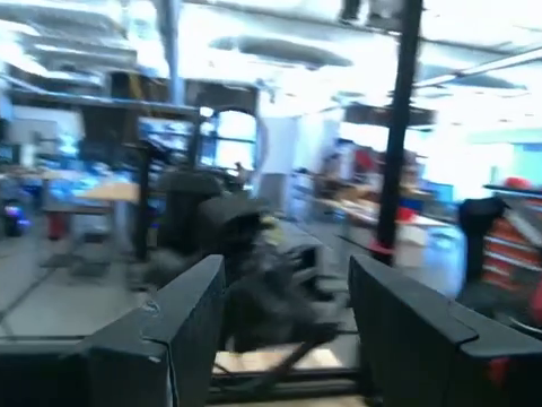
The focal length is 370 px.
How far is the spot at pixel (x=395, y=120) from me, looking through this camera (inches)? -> 27.0 in, roughly.
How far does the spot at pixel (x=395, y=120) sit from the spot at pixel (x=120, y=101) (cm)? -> Somewhere around 513.4 cm.
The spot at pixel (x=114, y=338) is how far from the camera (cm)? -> About 5.8 cm from the camera.
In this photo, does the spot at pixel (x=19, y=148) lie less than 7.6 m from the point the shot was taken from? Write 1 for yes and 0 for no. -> 1
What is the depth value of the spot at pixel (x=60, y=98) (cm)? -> 494.3 cm or so.
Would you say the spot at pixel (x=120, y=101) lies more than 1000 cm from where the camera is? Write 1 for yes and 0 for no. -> 0
